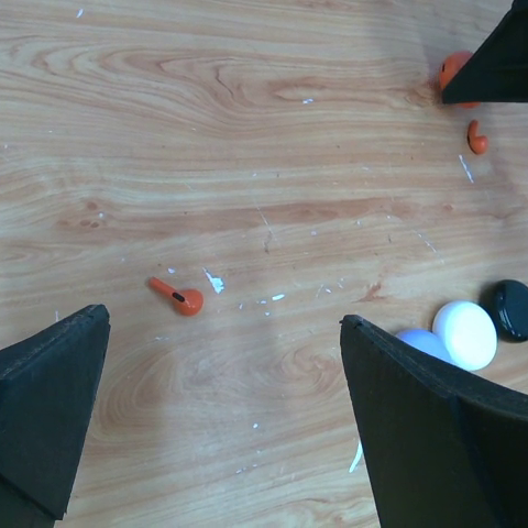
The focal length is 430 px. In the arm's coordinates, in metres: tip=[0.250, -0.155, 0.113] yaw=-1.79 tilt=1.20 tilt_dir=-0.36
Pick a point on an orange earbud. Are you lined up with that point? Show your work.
Orange earbud: at (188, 301)
Going straight down, the gripper lands at: (160, 350)
Offset right in the image ≈ 0.011 m
Offset up in the image ≈ 0.027 m
Image right, in the arm's axes = (cos(yaw), sin(yaw)) = (cos(-1.79), sin(-1.79)) = (-0.217, -0.976)
Image up, in the arm's axes = (-sin(yaw), cos(yaw)) = (0.976, -0.217)
Move = offset right × image right + offset up × image up = 0.011 × (-0.217, -0.976) + 0.027 × (0.976, -0.217) = (0.024, -0.017) m
Goal = tip + move = (0.250, -0.155) + (0.024, -0.017) = (0.274, -0.172) m
Distance to move = √(0.024² + (-0.017)²) = 0.029 m
Lined up (within 0.02 m)? 0.029 ≥ 0.02, so no
